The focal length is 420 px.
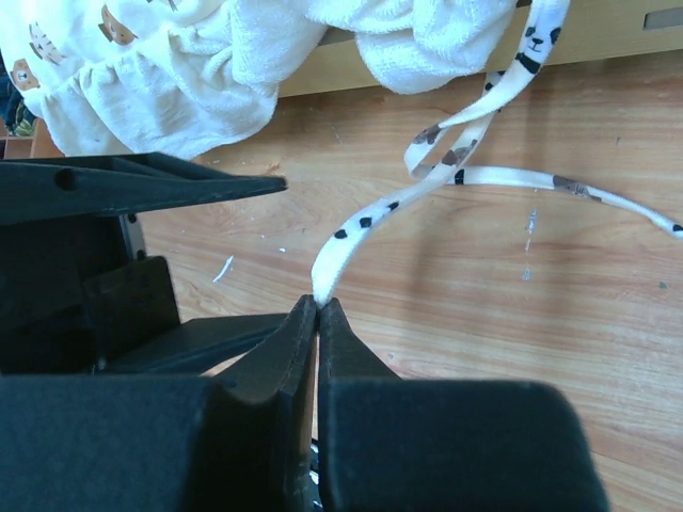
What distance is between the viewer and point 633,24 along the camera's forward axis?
16.5 cm

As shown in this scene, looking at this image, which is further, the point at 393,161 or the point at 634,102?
the point at 393,161

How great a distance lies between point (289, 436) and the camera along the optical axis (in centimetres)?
5.5

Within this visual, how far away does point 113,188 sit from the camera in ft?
0.507

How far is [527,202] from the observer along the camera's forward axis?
0.250 meters

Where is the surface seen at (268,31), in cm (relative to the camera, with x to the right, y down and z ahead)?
(-3.2, -10.2, 18.9)

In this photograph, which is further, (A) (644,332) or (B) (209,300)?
(B) (209,300)

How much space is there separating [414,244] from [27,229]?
21.4 cm

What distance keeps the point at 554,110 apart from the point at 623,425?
0.179 m

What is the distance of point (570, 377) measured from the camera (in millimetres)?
229

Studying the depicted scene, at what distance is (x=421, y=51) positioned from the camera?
18.0 cm

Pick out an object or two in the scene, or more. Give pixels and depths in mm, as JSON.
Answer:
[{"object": "wooden table", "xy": [555, 320], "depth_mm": 236}]

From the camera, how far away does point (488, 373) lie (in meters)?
0.252

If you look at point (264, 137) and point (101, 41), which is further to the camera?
point (264, 137)

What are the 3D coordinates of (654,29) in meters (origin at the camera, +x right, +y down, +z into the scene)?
(0.128, -0.090, 0.166)

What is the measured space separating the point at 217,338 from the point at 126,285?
0.053 m

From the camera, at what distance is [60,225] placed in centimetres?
16.9

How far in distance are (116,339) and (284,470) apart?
160mm
